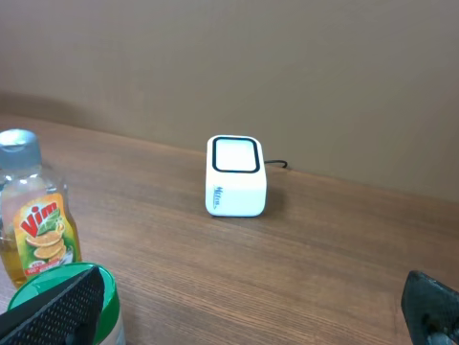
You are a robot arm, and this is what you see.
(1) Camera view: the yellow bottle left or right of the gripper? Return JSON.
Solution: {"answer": "left"}
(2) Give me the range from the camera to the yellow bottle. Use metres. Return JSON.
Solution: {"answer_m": 0.267}
